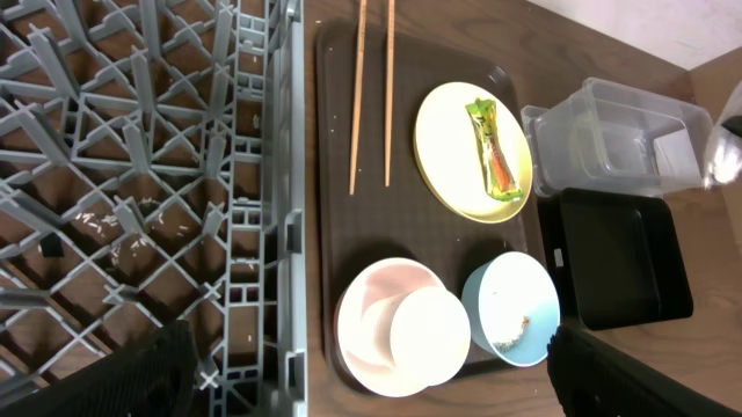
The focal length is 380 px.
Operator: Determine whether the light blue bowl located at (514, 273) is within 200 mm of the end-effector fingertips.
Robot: no
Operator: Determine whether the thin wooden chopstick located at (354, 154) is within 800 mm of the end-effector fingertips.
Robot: yes
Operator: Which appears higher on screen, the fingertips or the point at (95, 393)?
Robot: the fingertips
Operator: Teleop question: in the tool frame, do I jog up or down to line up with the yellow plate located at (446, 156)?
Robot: down
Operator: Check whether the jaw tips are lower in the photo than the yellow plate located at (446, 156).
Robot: yes
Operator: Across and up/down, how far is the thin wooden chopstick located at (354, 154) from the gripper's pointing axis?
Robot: left 21 mm; down 54 mm
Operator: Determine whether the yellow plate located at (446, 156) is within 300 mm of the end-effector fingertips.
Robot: no
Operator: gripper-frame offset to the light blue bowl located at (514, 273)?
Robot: right 164 mm; down 190 mm; forward 291 mm
